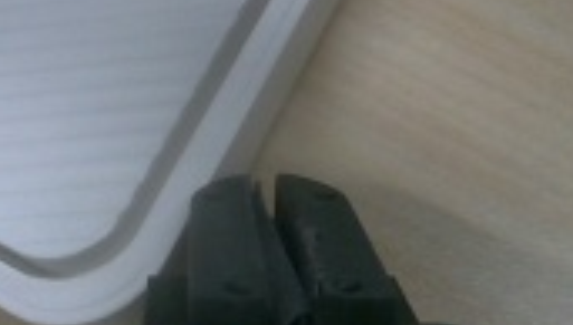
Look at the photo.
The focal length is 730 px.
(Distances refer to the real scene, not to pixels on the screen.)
Work out how far point (x=561, y=18) is from point (x=460, y=172).
=> My estimate is 3.2cm.
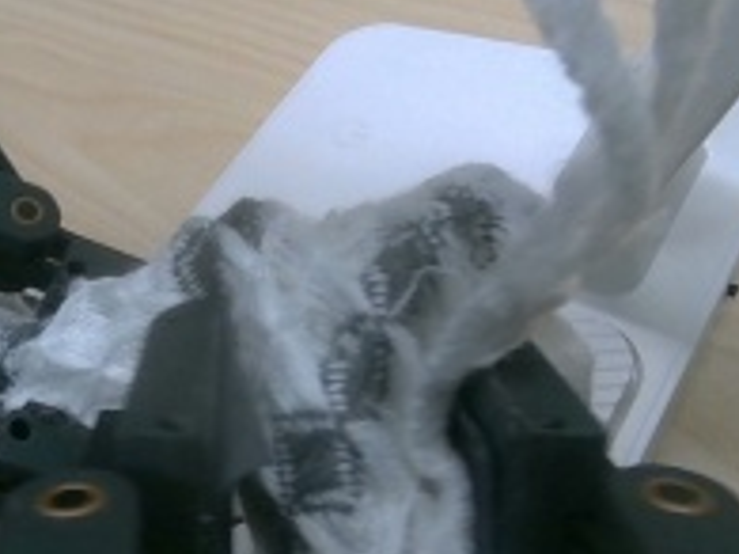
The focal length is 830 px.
Work out how far point (x=532, y=476) is from point (x=422, y=218).
=> My estimate is 3.3cm.
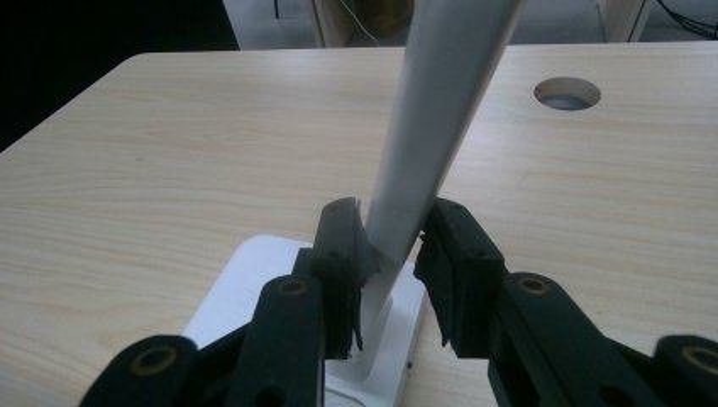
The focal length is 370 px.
Work out how far point (x=227, y=65) is from point (x=364, y=78).
=> My estimate is 18.4cm.
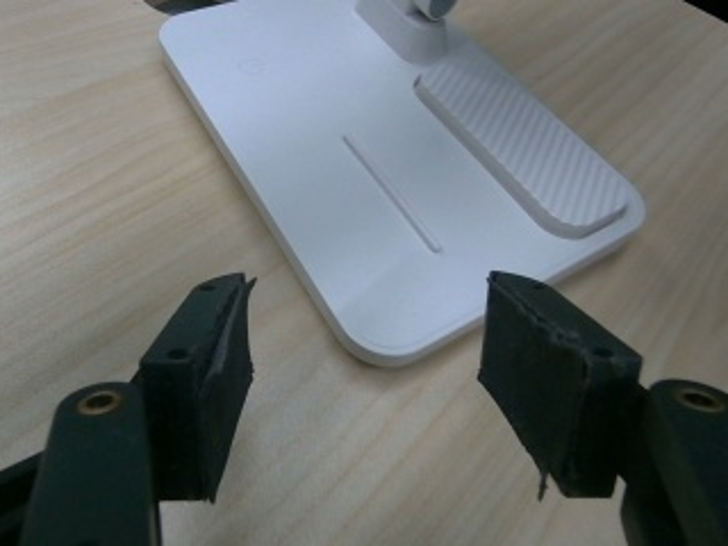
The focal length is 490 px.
Work out how far point (x=362, y=255) is from point (x=685, y=376).
=> My estimate is 11.4cm.
